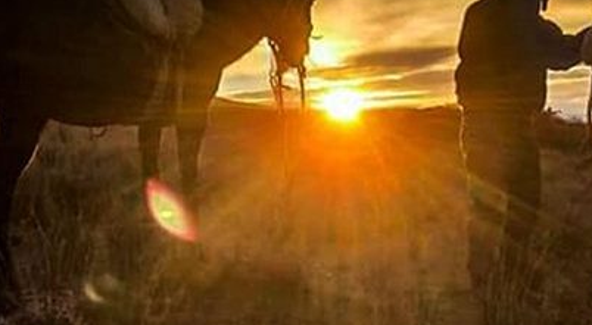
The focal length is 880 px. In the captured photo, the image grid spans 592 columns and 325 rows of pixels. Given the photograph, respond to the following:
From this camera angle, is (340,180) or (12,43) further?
(340,180)

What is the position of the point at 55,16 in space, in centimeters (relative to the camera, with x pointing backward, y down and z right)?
(-535, -90, -149)

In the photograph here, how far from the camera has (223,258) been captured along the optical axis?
7.31 m

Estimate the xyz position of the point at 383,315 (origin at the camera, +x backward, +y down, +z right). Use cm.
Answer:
(-545, 95, 54)

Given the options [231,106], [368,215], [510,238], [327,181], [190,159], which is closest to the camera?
[510,238]

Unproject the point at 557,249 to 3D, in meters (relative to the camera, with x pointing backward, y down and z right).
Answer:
(-8.80, 0.86, 2.59)

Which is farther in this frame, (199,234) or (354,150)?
(354,150)

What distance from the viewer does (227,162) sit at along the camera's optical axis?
57.5ft

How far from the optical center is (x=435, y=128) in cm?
2651

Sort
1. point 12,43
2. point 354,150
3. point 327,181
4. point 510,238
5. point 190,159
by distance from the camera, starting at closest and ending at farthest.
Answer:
point 12,43
point 510,238
point 190,159
point 327,181
point 354,150

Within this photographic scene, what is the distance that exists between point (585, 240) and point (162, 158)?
973cm

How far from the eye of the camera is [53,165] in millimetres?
13108

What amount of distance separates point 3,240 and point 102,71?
1306 millimetres

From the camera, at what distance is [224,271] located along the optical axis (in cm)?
691

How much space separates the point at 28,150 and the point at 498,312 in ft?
9.73

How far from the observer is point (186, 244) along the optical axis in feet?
25.4

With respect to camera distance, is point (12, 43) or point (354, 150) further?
point (354, 150)

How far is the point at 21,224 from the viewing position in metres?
9.00

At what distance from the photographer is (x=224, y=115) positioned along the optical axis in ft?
105

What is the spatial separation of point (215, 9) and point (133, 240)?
257 cm

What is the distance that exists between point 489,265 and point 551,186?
29.2 ft

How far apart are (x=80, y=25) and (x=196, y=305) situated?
207 centimetres

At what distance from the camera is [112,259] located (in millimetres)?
6891
